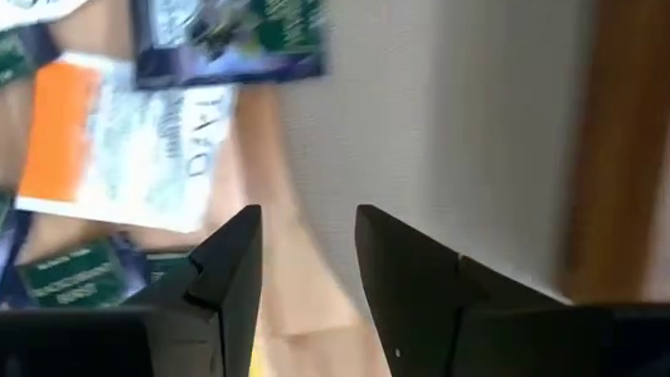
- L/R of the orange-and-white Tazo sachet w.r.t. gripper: left
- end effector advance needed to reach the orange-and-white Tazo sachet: 6.4 centimeters
